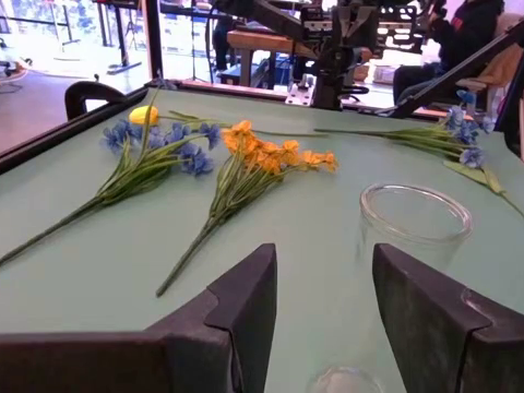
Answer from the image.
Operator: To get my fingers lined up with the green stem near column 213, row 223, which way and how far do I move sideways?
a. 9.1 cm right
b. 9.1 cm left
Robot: b
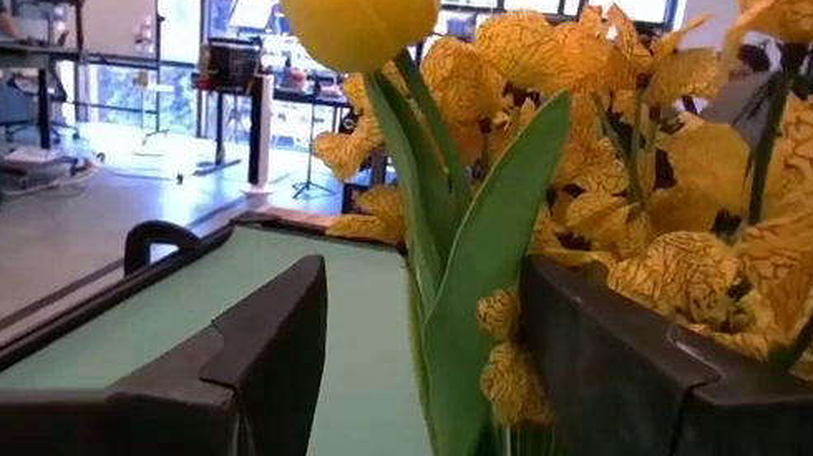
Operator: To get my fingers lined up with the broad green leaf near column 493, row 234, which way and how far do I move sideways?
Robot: 1.4 cm right
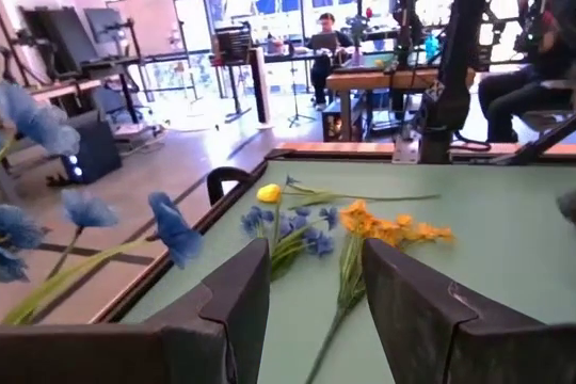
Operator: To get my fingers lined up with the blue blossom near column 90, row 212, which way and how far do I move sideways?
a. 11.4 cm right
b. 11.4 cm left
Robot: b
